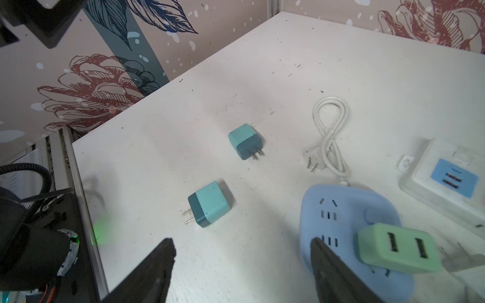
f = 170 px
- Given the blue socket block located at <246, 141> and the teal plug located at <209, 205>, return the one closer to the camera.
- The teal plug.
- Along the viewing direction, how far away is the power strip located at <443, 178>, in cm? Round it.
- 19 cm.
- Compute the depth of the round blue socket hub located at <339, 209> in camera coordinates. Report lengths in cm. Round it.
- 19 cm.
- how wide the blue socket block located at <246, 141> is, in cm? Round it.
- 4 cm.
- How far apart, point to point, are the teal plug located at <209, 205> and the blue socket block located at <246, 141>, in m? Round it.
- 0.11 m.
